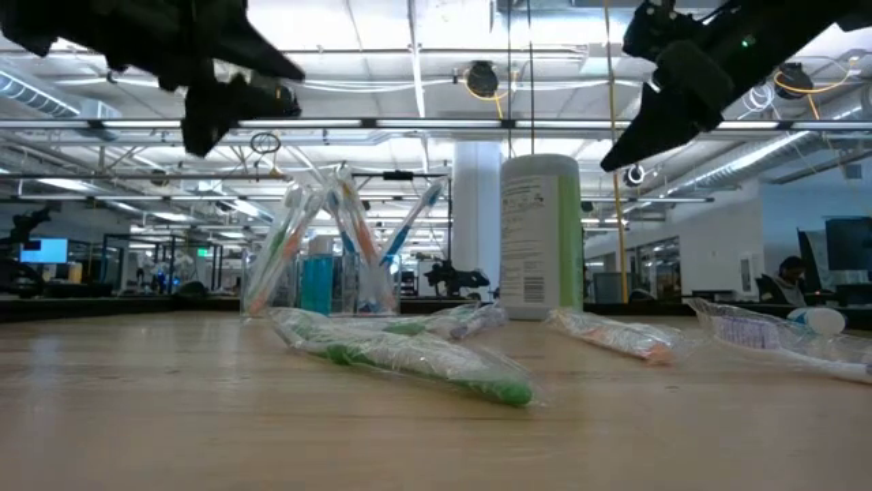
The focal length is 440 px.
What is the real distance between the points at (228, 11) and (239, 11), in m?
0.009
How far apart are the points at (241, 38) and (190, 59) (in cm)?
4.6
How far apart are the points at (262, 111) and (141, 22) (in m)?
0.10
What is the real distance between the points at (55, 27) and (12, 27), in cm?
2.6
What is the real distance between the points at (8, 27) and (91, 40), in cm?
5.6
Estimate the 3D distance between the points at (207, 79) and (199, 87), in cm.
1.4
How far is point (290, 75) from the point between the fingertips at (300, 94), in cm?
2.2
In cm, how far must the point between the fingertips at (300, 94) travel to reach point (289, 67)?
2.5
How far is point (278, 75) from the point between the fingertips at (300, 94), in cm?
2.5
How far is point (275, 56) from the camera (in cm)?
34.3
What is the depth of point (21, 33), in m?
0.33
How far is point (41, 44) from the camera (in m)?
0.35
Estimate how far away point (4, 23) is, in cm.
32.7
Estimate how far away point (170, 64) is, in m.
0.34
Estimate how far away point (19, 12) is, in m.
0.33
